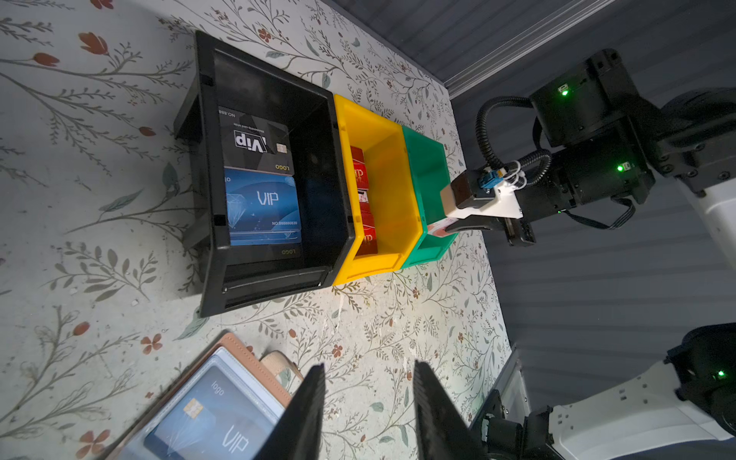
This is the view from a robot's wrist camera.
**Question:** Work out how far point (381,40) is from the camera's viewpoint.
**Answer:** Around 50.8 centimetres.

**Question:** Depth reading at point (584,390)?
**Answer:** Around 63.8 centimetres.

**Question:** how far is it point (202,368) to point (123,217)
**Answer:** Around 11.9 centimetres.

